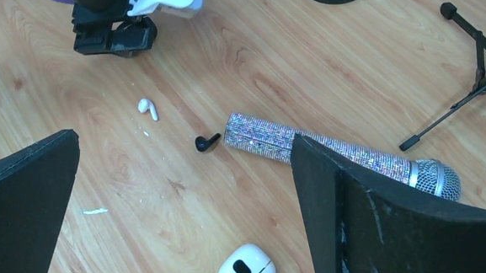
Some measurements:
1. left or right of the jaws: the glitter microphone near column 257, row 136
Right.
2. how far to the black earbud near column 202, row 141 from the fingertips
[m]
0.267 metres.
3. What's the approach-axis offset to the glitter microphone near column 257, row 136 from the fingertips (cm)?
13.1 centimetres.
